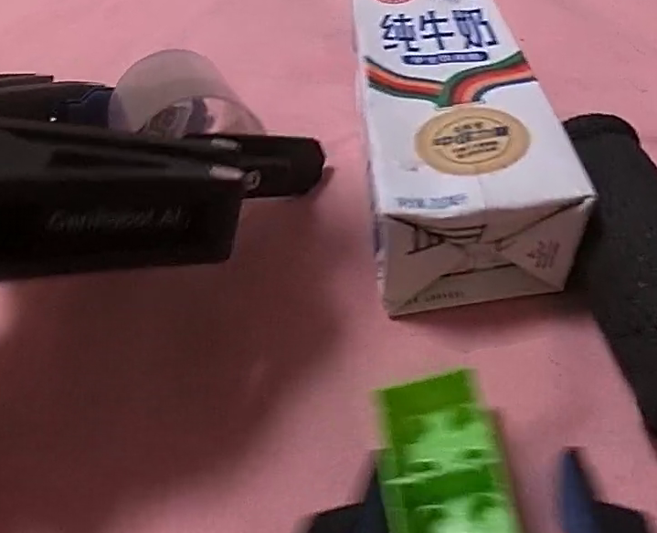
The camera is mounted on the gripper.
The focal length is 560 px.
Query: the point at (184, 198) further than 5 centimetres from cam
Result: yes
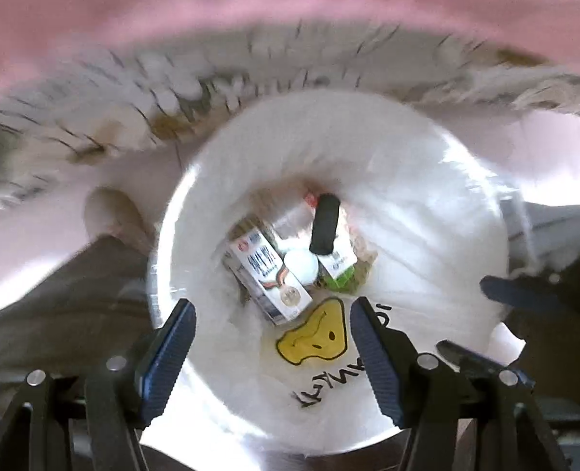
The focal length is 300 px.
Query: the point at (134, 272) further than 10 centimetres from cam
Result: yes
